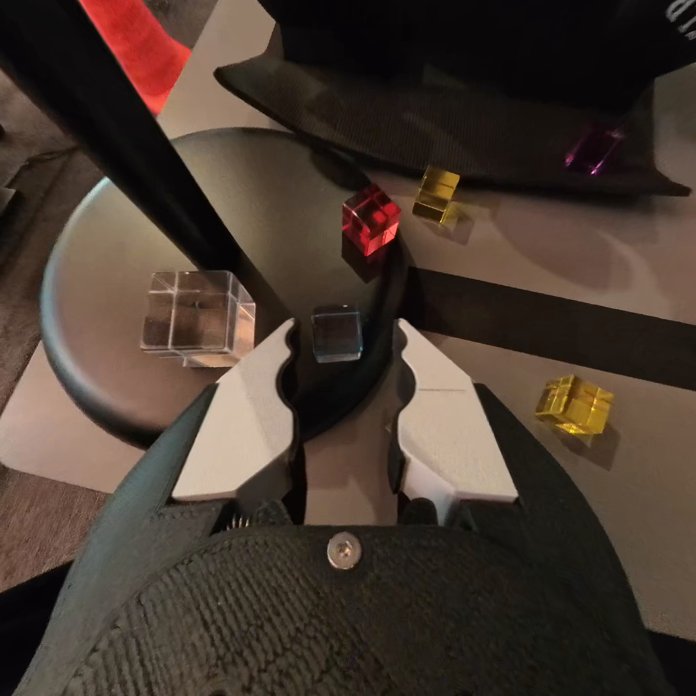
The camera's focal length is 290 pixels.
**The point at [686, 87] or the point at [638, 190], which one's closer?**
the point at [638, 190]

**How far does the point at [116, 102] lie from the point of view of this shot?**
92 millimeters

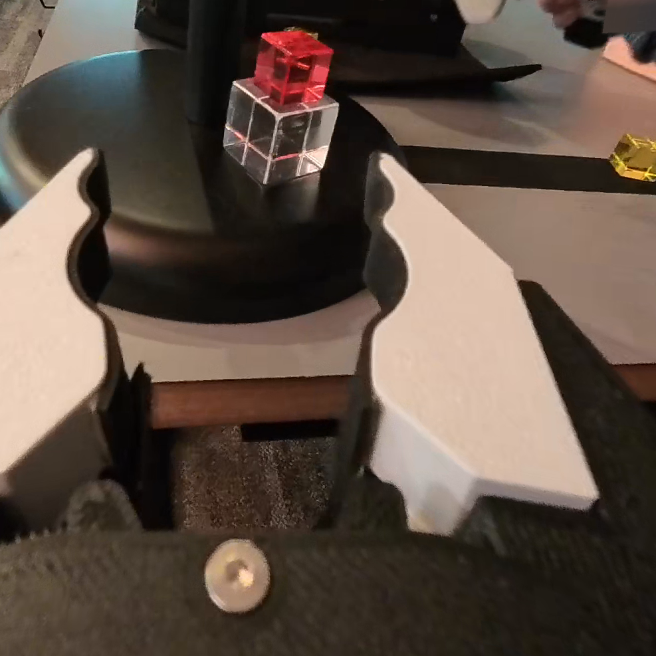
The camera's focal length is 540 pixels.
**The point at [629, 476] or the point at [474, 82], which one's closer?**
the point at [629, 476]

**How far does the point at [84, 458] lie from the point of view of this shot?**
69 millimeters

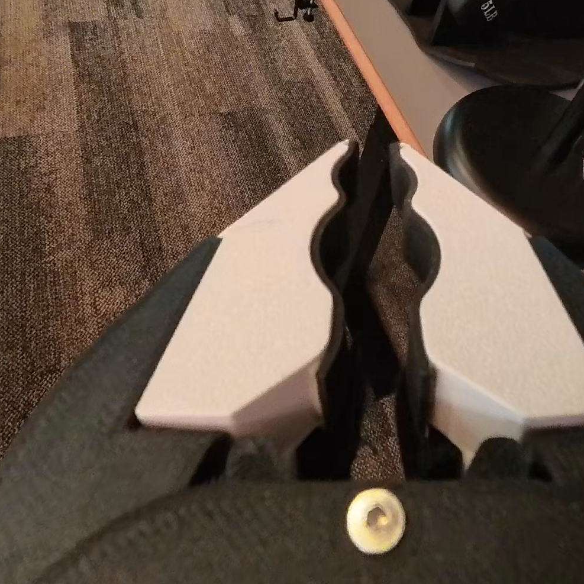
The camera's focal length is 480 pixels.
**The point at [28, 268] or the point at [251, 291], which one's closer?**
the point at [251, 291]

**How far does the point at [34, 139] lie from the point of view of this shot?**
1326 millimeters

